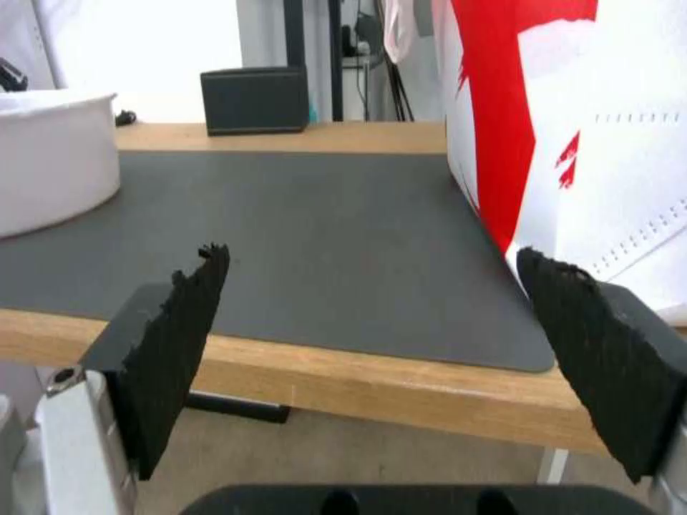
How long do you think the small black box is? About 21.2 cm
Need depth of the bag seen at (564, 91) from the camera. About 18.3 cm
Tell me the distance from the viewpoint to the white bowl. About 35.0 cm
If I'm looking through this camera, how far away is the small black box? About 70.2 cm
